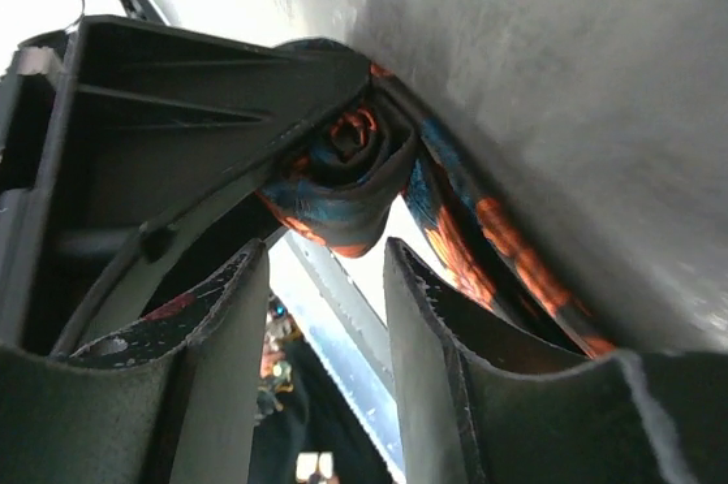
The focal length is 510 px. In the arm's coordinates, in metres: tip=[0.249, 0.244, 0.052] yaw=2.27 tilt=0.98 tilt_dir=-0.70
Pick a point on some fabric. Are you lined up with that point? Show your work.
Fabric: at (384, 148)
Going straight down, the gripper lands at: (333, 244)
Gap right in the image ~ -0.009 m (as if seen from straight overhead; perspective puts the point's pixel right of the landing spot)
Gap up in the image ~ 0.021 m
Image right, in the arm's axes = (cos(yaw), sin(yaw)) = (cos(2.27), sin(2.27)) = (-0.644, 0.765)
Image up, in the arm's axes = (-sin(yaw), cos(yaw)) = (-0.765, -0.644)
Move = gap right * image right + gap up * image up = -0.009 * (-0.644, 0.765) + 0.021 * (-0.765, -0.644) = (-0.010, -0.020) m
Target = tip + move = (0.249, 0.244) + (-0.010, -0.020) = (0.239, 0.224) m
Length of the move = sqrt((-0.010)**2 + (-0.020)**2) = 0.022 m
Lined up (within 0.02 m)? 0.022 >= 0.02, so no
